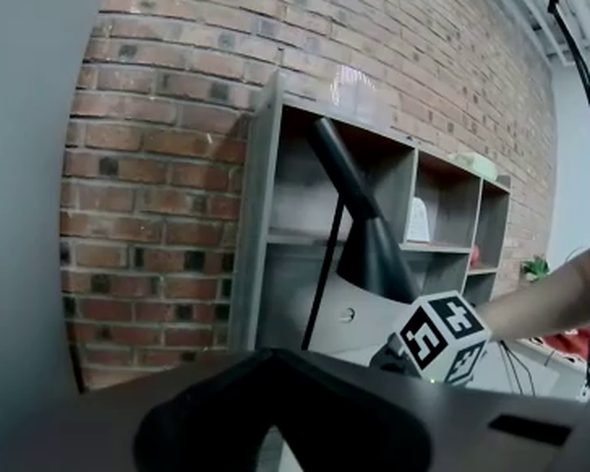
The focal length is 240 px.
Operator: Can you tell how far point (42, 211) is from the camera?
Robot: 9.8 inches.
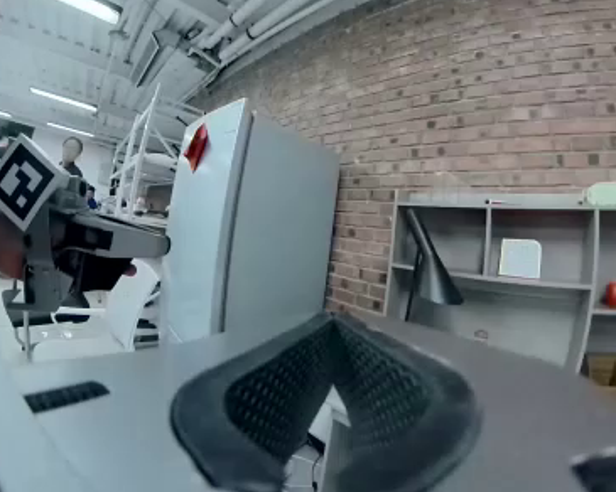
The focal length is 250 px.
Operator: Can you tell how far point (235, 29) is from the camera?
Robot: 62.3 inches.
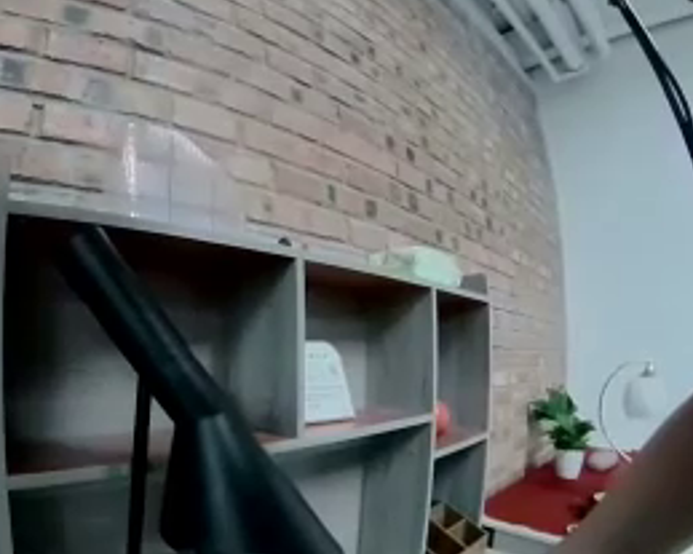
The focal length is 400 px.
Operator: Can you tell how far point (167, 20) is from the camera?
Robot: 21.9 inches.
